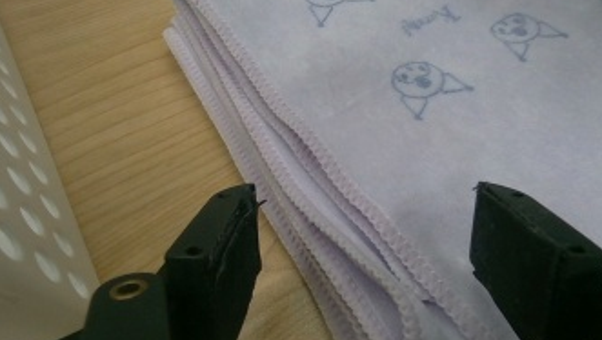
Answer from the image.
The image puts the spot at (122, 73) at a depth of 19.1 centimeters.
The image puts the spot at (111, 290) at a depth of 6.7 centimeters.
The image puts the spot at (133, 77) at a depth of 19.0 centimeters.
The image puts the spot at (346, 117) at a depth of 14.0 centimeters.
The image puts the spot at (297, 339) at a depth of 12.5 centimeters.
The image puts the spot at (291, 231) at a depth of 13.4 centimeters.
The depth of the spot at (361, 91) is 14.5 centimeters.
